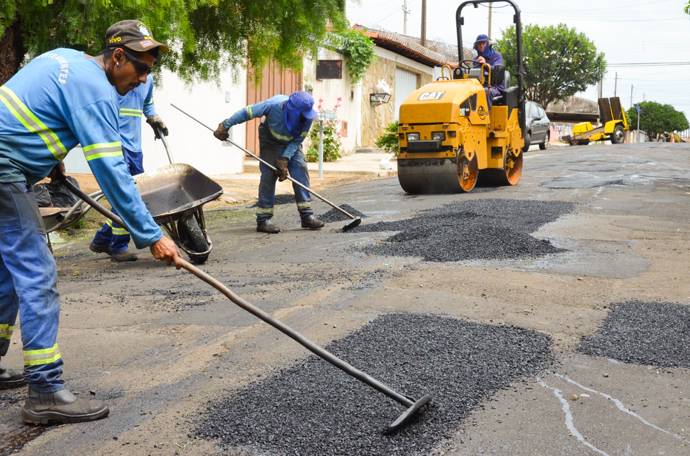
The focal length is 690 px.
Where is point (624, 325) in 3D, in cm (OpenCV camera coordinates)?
(172, 60, 425)

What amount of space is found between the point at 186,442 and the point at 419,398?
1057mm

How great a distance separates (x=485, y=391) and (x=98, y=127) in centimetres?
209

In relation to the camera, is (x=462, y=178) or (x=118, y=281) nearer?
(x=118, y=281)

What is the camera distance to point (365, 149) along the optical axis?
2208 centimetres

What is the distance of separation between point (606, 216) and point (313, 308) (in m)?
4.93

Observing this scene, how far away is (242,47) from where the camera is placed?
8078 millimetres

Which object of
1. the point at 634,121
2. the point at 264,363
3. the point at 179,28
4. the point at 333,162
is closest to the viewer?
the point at 264,363

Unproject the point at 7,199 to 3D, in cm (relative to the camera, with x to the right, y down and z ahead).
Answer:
(-141, -12, 288)

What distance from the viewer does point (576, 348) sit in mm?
3871

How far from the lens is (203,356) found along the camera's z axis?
373 centimetres

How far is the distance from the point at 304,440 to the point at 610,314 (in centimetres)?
258

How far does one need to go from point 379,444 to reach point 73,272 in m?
4.13

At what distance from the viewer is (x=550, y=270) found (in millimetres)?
5637

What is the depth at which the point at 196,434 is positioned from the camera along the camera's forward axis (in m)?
2.82

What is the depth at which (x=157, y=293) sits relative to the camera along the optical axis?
5.11 metres

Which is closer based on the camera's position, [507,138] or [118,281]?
[118,281]

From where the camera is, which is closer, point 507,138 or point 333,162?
point 507,138

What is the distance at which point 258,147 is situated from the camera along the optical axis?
1627cm

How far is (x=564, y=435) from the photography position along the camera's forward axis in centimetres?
287

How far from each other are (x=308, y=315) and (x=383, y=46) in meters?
20.4

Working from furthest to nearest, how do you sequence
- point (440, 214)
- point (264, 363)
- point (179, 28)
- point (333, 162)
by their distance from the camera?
point (333, 162), point (440, 214), point (179, 28), point (264, 363)

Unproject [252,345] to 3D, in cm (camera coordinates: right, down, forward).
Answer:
(-52, 66, 388)
